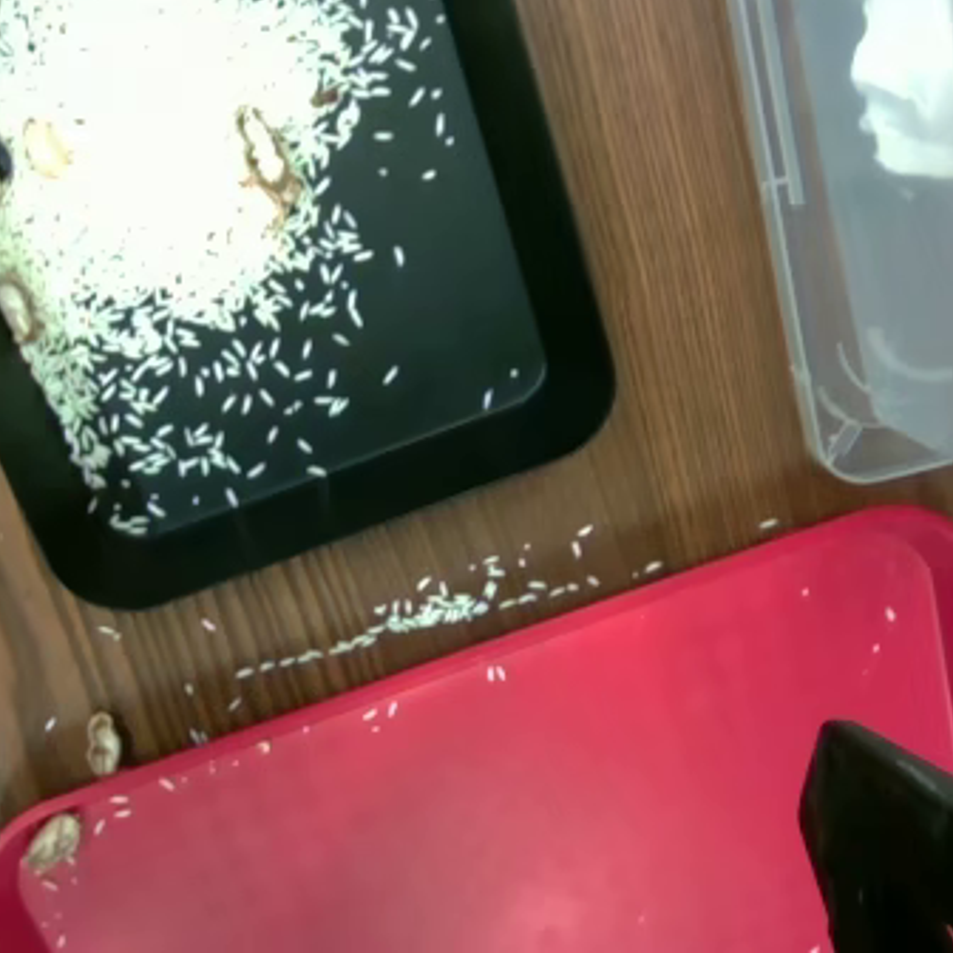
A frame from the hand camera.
Operator: Which is the shorter reach from the fingertips, the red tray at (528, 798) or the black tray at (480, 316)?
Robot: the black tray
